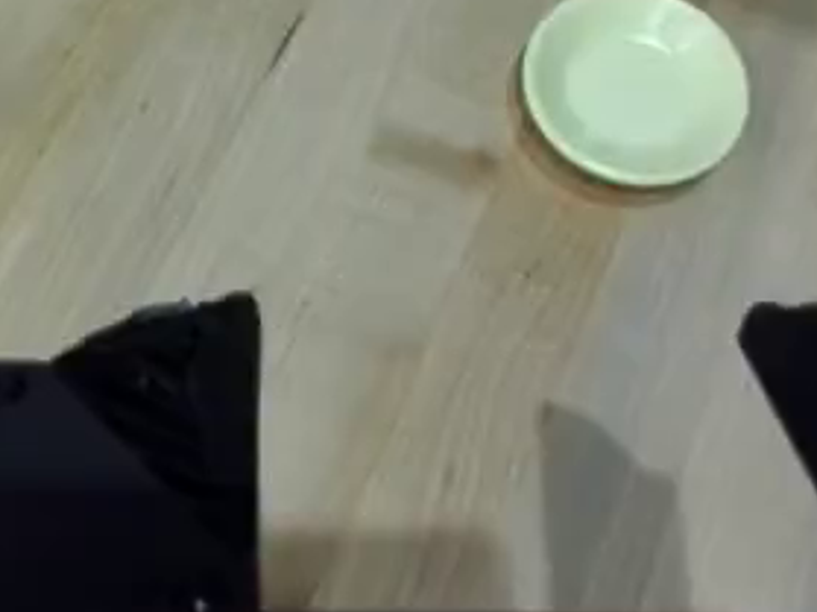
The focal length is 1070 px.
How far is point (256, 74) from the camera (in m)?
0.388
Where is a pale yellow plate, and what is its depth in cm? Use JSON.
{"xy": [633, 71], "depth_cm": 38.6}
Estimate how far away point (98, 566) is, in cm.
13.0
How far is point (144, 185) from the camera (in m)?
0.372
